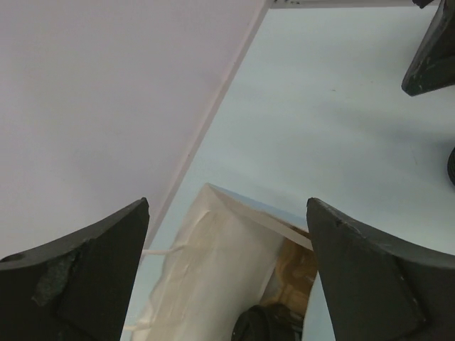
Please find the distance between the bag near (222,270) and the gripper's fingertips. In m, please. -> 0.19 meters
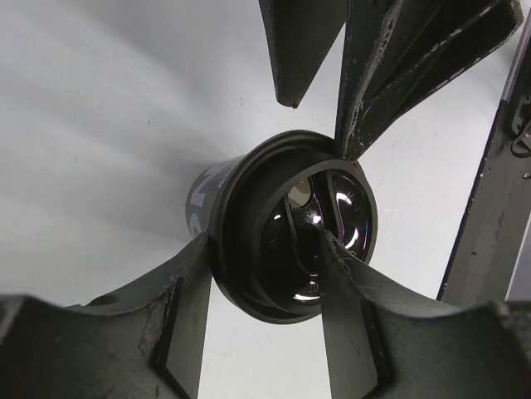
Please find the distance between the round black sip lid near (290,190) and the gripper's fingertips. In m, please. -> 0.03 meters
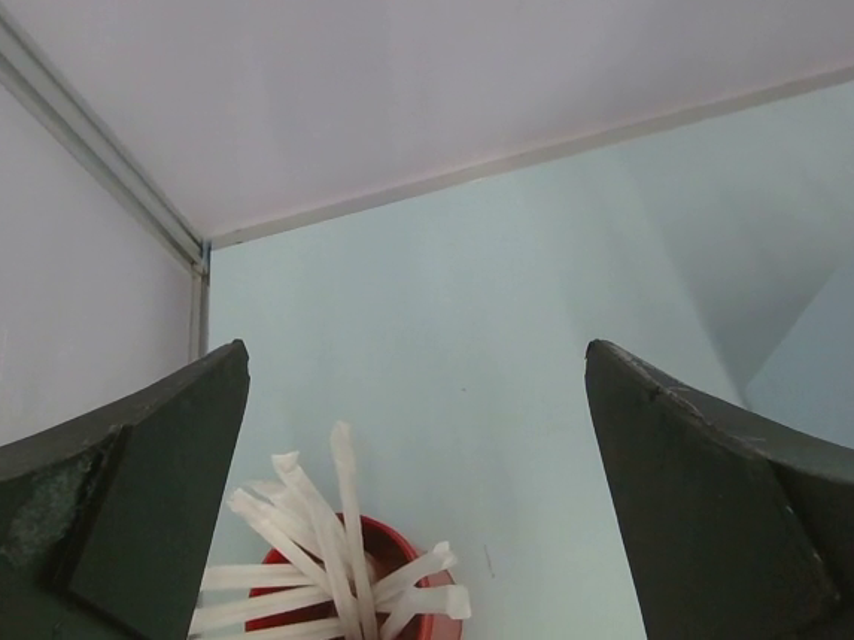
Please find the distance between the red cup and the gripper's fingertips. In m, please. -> 0.25 meters
